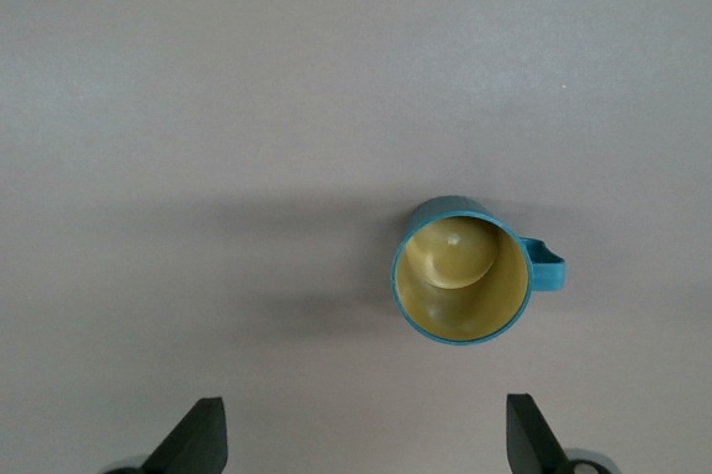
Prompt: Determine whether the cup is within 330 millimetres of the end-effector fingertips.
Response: Yes.

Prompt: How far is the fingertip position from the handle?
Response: Roughly 163 millimetres.

